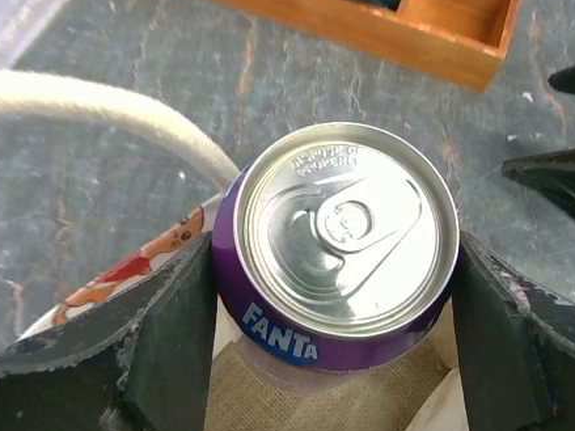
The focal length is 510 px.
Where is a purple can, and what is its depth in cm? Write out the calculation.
Position in the image: (335, 236)
Opposite edges: (306, 368), (361, 124)
Size in the image = √((361 - 306)² + (368 - 124)²) = 250 px
Physical size ≈ 6.1 cm
Distance from the camera = focal length × physical size / size in the image = 510 × 6.1 / 250 = 12.4 cm
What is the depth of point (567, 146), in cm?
41.3
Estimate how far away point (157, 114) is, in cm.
13.7
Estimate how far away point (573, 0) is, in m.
0.490
